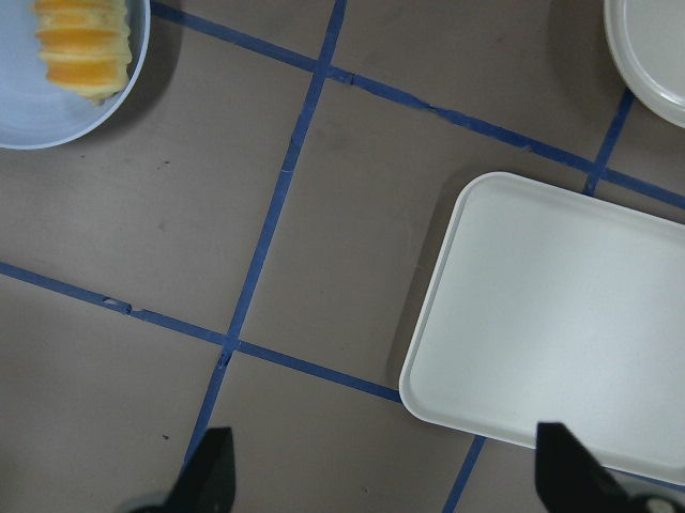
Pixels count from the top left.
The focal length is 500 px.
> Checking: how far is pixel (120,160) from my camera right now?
Approximately 0.40 metres.
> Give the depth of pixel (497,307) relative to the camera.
Approximately 0.42 metres.
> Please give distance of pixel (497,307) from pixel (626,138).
Approximately 0.17 metres.
